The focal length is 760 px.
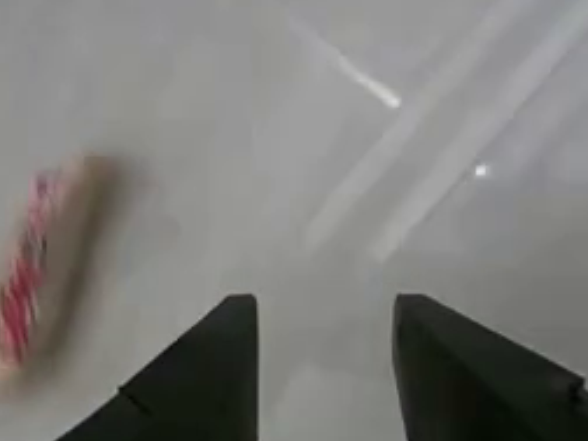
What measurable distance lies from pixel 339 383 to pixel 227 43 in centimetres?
9.7

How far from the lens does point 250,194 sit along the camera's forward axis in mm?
206

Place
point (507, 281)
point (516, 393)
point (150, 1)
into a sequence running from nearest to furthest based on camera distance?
point (516, 393), point (507, 281), point (150, 1)

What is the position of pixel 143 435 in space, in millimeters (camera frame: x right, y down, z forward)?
(-13, 19, 66)

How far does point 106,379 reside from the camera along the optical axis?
0.216 meters

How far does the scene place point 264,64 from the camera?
0.674ft

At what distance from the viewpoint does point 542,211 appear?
0.186 m

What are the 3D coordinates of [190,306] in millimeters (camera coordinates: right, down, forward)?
(-29, 24, 210)

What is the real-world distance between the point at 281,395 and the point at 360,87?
8.4 cm

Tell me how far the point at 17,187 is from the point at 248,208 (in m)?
0.074

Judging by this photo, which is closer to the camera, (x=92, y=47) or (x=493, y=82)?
(x=493, y=82)

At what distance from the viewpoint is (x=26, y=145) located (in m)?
0.224

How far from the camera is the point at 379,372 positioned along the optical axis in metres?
0.196

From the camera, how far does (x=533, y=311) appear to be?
7.34 inches

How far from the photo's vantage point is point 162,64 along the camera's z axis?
0.214m

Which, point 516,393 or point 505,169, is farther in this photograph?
point 505,169

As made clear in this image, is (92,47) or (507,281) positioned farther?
(92,47)

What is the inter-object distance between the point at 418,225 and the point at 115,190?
0.283ft

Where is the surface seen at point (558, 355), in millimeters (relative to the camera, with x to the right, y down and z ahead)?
(63, 32, 185)

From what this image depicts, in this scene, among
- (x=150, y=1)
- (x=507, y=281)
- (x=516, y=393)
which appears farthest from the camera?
(x=150, y=1)

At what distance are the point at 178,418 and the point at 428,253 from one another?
0.132 m

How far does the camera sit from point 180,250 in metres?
0.211

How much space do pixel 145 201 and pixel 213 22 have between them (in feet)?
0.177
